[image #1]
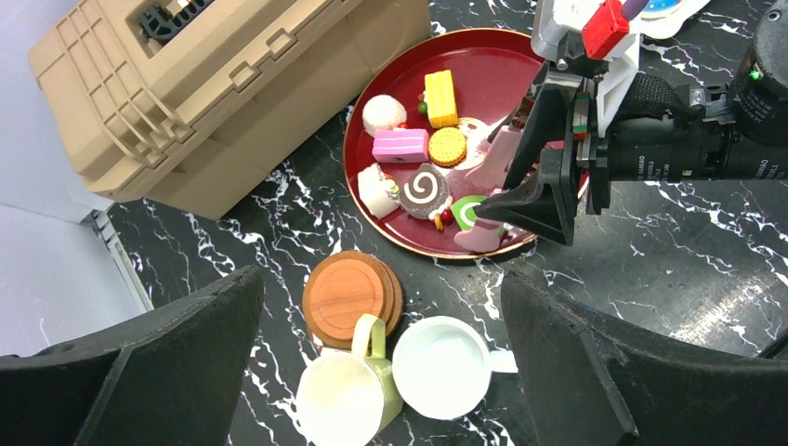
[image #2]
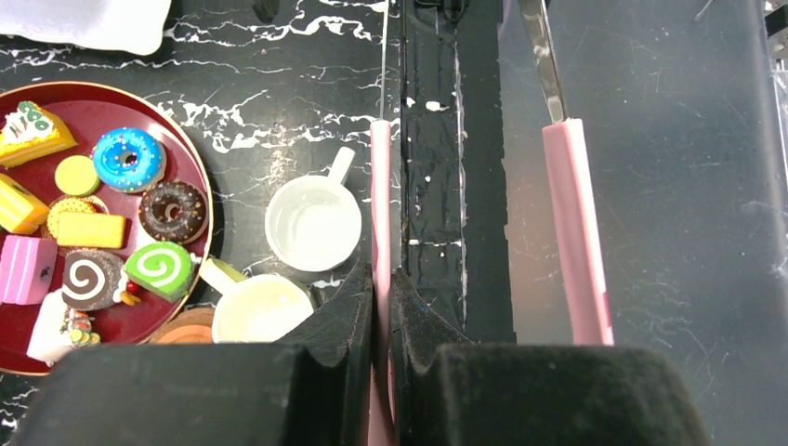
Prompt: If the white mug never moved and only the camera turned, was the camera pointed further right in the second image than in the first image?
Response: Yes

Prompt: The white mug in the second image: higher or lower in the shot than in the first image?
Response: Higher

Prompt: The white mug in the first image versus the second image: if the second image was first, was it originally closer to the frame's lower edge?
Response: No

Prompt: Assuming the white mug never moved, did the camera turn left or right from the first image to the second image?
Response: Right

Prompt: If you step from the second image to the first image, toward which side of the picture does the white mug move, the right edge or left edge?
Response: Right edge

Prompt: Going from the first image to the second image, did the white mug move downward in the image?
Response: No

